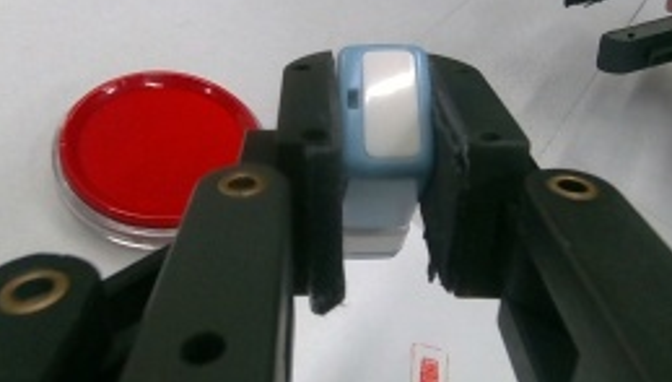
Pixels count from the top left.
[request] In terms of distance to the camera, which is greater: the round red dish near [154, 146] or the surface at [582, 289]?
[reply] Looks like the round red dish near [154, 146].
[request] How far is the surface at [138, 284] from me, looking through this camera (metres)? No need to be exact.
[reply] Close to 0.08 metres.
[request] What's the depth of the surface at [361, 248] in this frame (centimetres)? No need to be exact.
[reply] Close to 12 centimetres.
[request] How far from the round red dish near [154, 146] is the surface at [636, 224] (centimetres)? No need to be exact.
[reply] I'd say 18 centimetres.
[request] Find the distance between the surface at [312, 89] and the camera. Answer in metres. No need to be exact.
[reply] Estimated at 0.10 metres.
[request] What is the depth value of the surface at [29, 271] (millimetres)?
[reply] Roughly 64 millimetres.
